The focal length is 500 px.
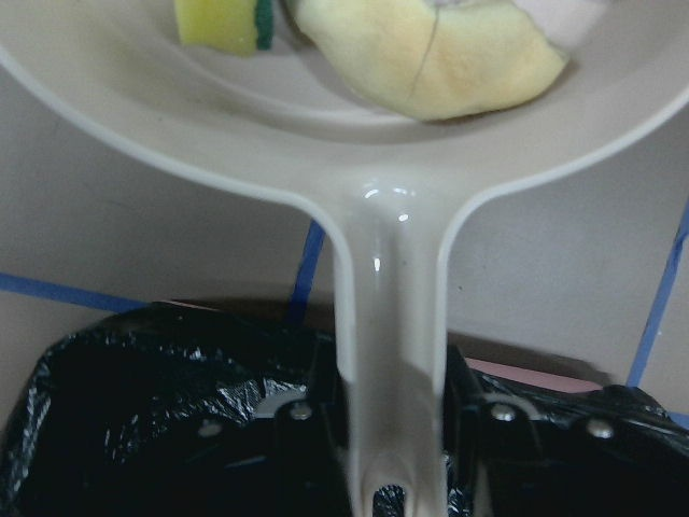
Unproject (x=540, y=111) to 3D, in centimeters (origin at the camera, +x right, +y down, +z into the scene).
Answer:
(6.2, -4.8, 16.5)

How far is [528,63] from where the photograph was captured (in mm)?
166

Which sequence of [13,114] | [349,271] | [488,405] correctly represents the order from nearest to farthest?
[488,405] < [349,271] < [13,114]

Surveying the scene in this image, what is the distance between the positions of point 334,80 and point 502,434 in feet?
0.428

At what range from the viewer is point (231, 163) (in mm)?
145

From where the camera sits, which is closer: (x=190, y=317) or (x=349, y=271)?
(x=349, y=271)

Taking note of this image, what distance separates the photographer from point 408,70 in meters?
0.166

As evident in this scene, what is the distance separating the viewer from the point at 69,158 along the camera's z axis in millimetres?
276

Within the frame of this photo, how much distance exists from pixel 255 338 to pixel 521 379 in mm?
163

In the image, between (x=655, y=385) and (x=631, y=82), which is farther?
(x=655, y=385)

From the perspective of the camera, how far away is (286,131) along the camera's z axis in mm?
171

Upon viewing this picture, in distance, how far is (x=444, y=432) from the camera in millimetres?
132

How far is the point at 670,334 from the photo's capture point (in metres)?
0.339

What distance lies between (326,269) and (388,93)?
0.148 meters

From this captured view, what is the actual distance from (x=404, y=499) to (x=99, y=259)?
0.223 metres

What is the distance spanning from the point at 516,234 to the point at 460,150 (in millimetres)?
169

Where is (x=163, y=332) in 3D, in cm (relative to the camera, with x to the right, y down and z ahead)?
(-8.7, 3.4, 22.9)

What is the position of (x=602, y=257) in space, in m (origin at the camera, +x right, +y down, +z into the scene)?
(0.161, 0.000, 0.326)

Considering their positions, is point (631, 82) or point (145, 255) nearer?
point (631, 82)

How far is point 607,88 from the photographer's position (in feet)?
0.511

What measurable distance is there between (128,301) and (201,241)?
0.054 metres

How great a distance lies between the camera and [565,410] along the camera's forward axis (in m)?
0.240

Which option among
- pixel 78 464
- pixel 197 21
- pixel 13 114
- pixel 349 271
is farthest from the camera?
pixel 13 114
